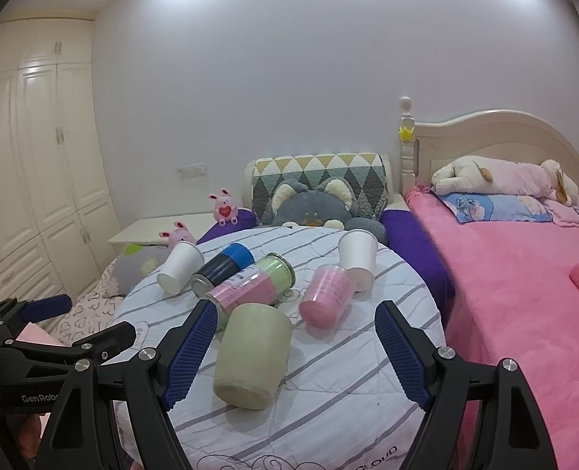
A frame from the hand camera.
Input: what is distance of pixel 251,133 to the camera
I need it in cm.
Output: 128.8 centimetres
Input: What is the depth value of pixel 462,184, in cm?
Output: 91.5 centimetres
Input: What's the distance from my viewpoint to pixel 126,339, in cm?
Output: 12.6 centimetres
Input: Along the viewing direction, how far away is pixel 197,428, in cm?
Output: 18.8 centimetres
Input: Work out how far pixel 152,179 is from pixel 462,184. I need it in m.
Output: 1.873 metres
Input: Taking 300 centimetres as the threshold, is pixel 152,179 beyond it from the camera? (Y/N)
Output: N
